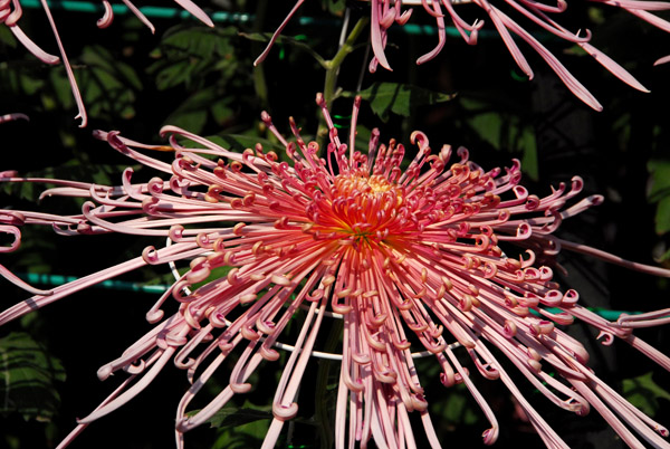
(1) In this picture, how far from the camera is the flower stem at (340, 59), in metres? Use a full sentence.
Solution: Relative to the camera, the flower stem at (340, 59) sits at a depth of 0.412 m.
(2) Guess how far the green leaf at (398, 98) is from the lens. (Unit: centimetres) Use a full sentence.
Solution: The distance from the camera to the green leaf at (398, 98) is 40.7 cm.
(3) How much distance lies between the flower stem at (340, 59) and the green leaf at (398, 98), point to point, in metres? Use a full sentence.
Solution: The distance separating the flower stem at (340, 59) and the green leaf at (398, 98) is roughly 0.029 m.
